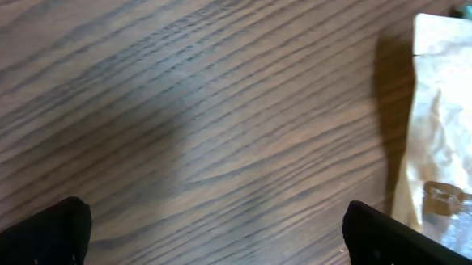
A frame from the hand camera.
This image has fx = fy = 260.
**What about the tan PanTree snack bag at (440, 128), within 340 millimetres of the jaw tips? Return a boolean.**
True

